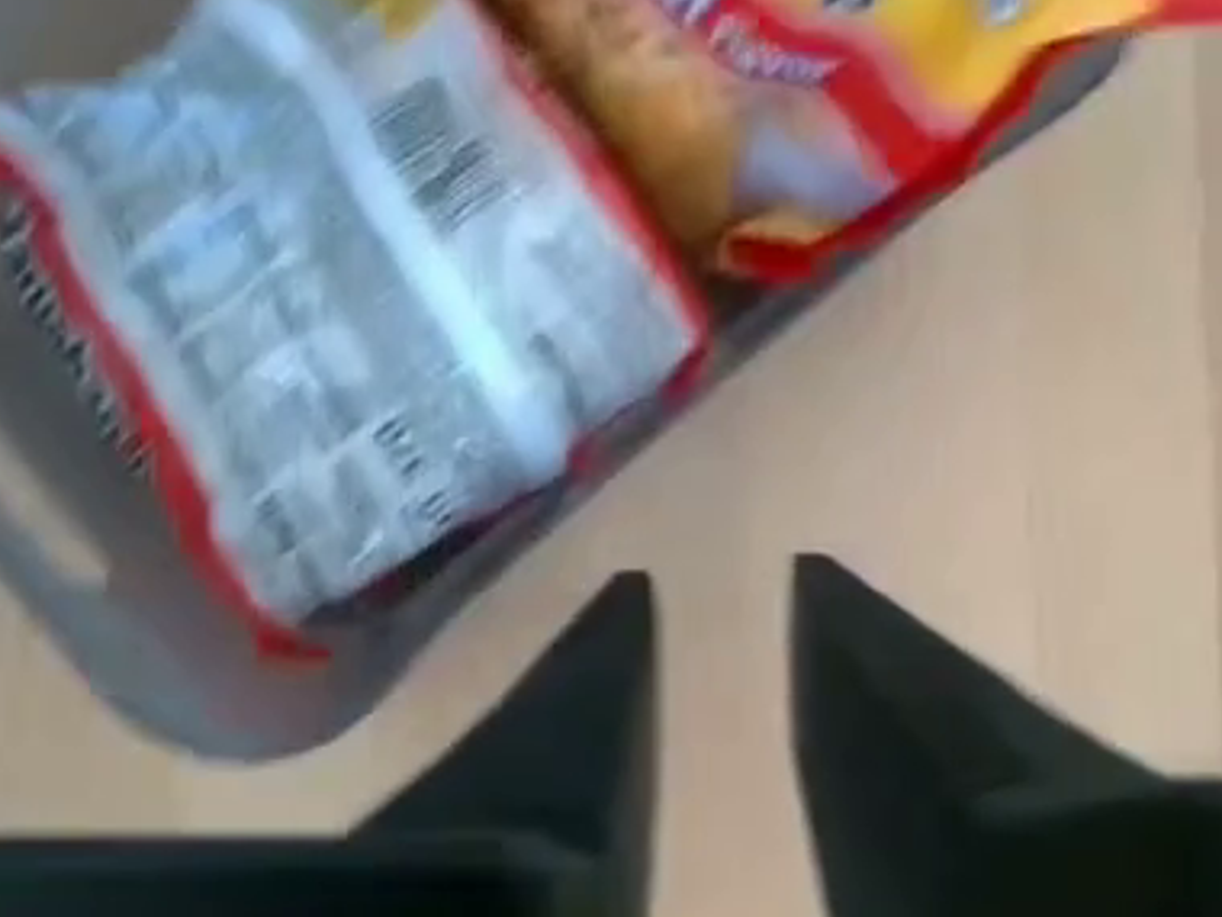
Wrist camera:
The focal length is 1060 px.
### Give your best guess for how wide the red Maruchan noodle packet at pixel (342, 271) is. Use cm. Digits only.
10.1

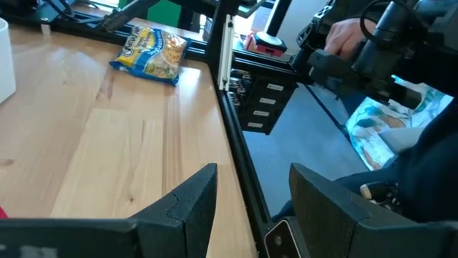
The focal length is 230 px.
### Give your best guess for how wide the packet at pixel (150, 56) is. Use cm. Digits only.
10.0

